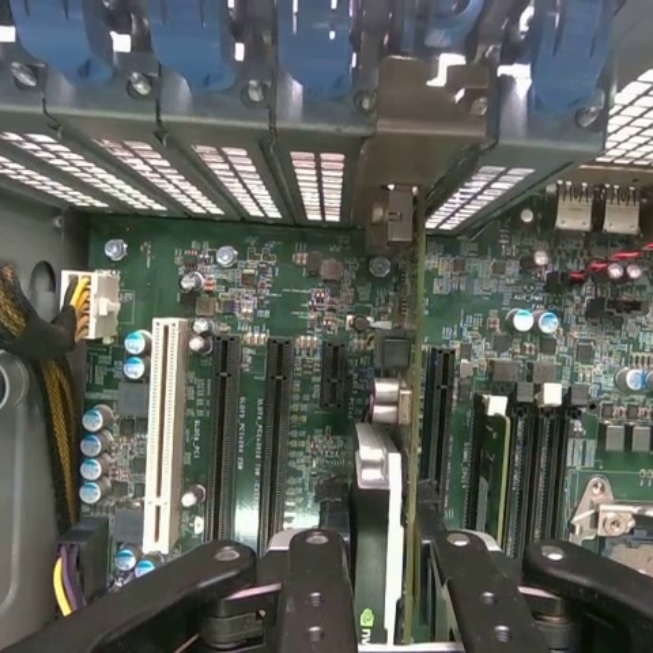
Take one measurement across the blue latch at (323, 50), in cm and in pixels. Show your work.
Physical size: about 1.2 cm
Edges: (279, 50), (351, 50)
Size in pixels = 351 - 279 = 72 px
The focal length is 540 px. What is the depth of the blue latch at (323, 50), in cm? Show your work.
Distance = focal length * physical size / size in pixels = 540 * 1.2 / 72 = 9.0 cm
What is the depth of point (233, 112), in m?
0.096
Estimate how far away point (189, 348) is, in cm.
20.1
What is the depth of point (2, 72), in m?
0.093
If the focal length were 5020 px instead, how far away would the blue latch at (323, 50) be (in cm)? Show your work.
Distance = focal length * physical size / size in pixels = 5020 * 1.2 / 72 = 83.7 cm
